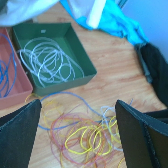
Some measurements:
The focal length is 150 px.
Operator: Could you work out how far sideways the hand needs to shift to line up with the small white sticker at <43, 31>?
Robot: Left 4.4 inches.
Operator: How far forward until the jaws are level with the small white sticker at <43, 31>?
Robot: 13.3 inches.
Operator: In this wrist-cam shot, is the green tray at <67, 84> right of the fingers? Reply YES or NO.
Robot: NO.
Operator: Tell me whether the jaws would still fall short of the green tray at <67, 84> once pushed 4.3 inches along their axis. Reply YES or NO.
Robot: YES.
